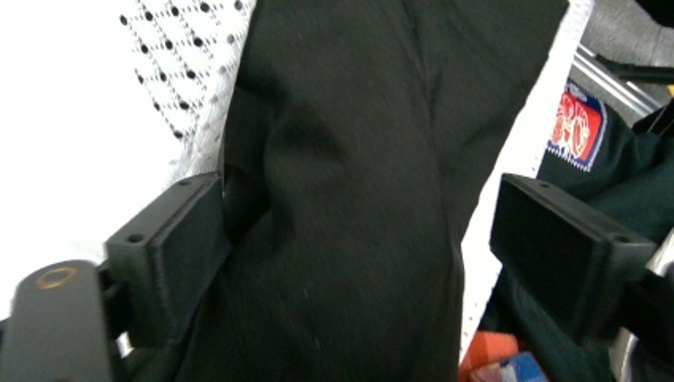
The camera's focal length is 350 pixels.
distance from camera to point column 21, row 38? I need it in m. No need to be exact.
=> Point column 21, row 38 sits about 0.14m away.
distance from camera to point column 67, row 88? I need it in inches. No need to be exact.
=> 5in, roughly.
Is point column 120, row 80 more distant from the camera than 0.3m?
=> nope
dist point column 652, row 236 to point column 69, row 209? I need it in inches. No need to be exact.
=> About 14in apart.
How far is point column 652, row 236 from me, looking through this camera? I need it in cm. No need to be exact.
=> 24cm.
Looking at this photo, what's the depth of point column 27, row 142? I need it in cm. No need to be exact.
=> That's 13cm.
